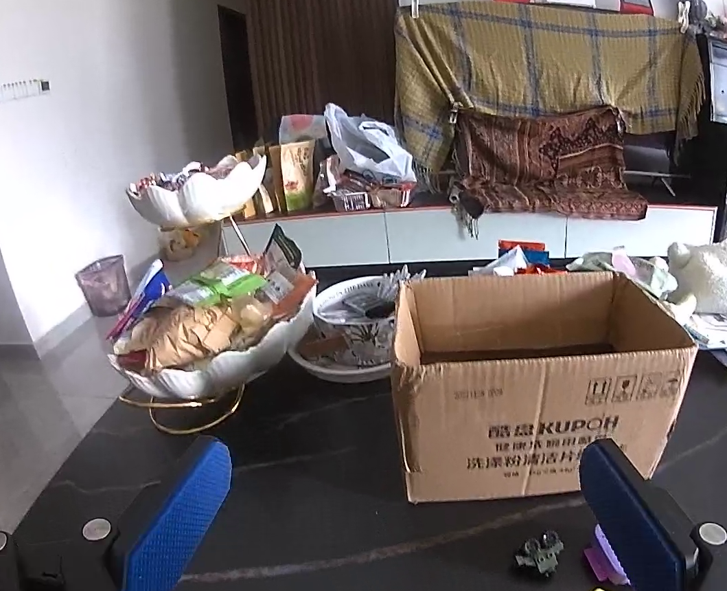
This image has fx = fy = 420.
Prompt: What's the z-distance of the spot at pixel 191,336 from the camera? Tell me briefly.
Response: Roughly 412 millimeters.

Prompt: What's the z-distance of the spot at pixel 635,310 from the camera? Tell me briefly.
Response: Roughly 344 millimeters.

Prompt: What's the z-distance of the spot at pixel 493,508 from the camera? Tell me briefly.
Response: Roughly 325 millimeters.

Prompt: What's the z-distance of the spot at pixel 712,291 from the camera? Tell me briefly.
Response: Roughly 456 millimeters.

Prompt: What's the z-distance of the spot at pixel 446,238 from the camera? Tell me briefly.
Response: Roughly 1479 millimeters.

